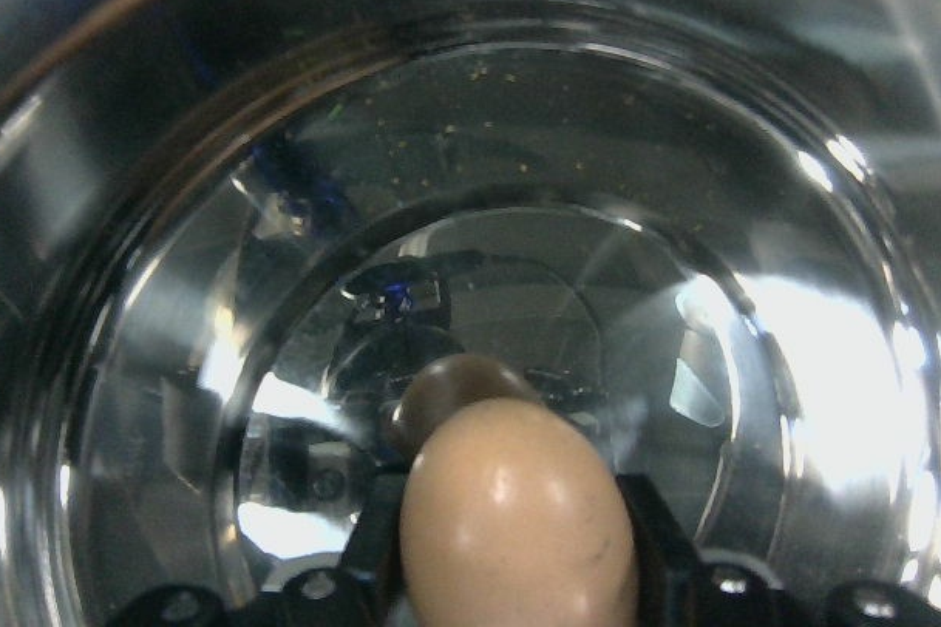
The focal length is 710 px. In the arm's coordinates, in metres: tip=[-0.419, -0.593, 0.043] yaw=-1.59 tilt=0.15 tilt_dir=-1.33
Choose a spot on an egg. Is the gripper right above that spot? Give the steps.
Egg: at (516, 527)
Where the gripper would land: (509, 515)
Error right in the image ≈ -0.004 m
Error up in the image ≈ 0.008 m
Image right, in the arm's axes = (cos(yaw), sin(yaw)) = (cos(-1.59), sin(-1.59)) = (-0.019, -1.000)
Image up, in the arm's axes = (-sin(yaw), cos(yaw)) = (1.000, -0.019)
Move = error right × image right + error up × image up = -0.004 × (-0.019, -1.000) + 0.008 × (1.000, -0.019) = (0.008, 0.004) m
Goal = tip + move = (-0.419, -0.593) + (0.008, 0.004) = (-0.411, -0.589) m
Distance to move = √(0.008² + 0.004²) = 0.009 m
Lined up (within 0.02 m)? 0.009 < 0.02, so yes
